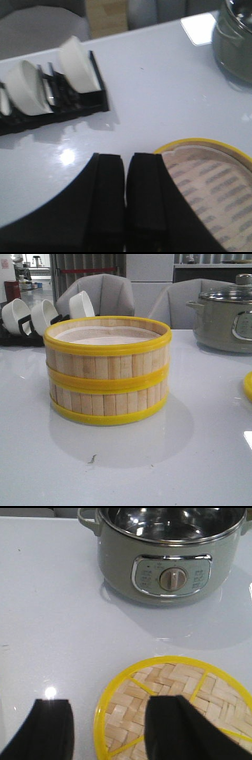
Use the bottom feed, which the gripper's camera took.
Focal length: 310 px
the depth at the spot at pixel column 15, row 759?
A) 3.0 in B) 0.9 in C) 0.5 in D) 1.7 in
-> A
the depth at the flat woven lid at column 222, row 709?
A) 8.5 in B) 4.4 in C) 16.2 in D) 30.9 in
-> C
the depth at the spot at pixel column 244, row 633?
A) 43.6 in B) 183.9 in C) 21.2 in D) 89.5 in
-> C
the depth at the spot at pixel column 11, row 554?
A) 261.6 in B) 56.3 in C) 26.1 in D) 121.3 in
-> C
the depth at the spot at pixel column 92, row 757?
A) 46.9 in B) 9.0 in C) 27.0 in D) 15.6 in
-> D
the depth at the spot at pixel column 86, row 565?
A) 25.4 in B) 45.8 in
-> A
